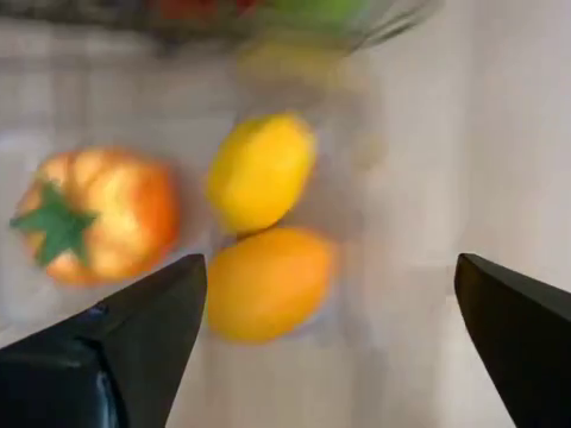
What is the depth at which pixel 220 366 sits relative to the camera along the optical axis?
25.3 cm

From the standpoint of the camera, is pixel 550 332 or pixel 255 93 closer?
pixel 550 332

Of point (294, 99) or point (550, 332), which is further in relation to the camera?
point (294, 99)

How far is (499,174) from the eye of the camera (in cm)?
22.6

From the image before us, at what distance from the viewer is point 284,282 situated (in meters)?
0.194

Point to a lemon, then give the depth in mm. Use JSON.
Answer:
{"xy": [259, 169], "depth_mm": 180}

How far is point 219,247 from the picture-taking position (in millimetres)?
250

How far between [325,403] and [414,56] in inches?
8.79

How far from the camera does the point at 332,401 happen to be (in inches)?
9.69

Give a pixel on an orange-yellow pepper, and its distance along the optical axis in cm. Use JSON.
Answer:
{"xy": [95, 230], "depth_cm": 19.5}

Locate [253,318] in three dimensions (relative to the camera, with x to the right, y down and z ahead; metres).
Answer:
(-0.016, 0.053, 0.197)

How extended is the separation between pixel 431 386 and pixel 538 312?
0.190 meters

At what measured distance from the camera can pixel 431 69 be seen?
0.226 metres

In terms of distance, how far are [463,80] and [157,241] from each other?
0.650 ft

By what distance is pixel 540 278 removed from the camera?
0.227 metres

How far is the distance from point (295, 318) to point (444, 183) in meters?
0.120

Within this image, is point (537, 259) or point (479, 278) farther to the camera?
point (537, 259)

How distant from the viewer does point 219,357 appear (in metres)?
0.253

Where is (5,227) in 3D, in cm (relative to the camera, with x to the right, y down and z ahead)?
(-19.3, 0.9, 26.6)
